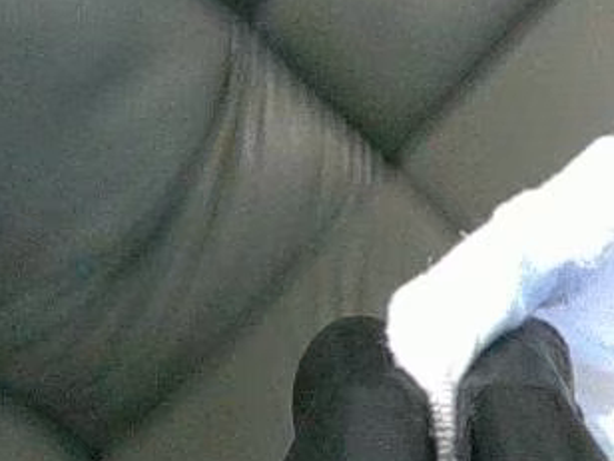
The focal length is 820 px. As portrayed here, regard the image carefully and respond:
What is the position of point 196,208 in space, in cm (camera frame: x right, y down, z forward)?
(-12.3, -2.3, 93.2)

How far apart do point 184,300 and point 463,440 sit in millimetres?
876

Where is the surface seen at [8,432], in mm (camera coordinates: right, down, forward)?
(-352, 240, 964)

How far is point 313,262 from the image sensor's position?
2.996 feet

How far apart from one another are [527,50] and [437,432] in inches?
33.36

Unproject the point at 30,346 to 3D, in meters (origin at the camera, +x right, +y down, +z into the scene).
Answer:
(-0.317, 0.135, 0.948)

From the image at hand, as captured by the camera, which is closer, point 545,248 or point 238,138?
point 545,248

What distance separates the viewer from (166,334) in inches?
36.75

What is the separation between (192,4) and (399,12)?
23.5 cm

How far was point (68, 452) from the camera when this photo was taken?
97.5 cm

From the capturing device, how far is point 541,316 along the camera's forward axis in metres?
0.098

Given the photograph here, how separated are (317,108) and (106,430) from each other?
461mm

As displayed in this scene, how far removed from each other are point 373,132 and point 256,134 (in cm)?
13.7

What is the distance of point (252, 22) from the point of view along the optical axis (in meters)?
0.986

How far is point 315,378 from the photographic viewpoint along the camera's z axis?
0.260 feet

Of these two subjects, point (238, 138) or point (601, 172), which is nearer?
point (601, 172)

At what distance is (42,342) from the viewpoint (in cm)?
94.3

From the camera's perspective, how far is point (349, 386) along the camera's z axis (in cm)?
7.4

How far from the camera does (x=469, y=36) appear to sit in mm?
907
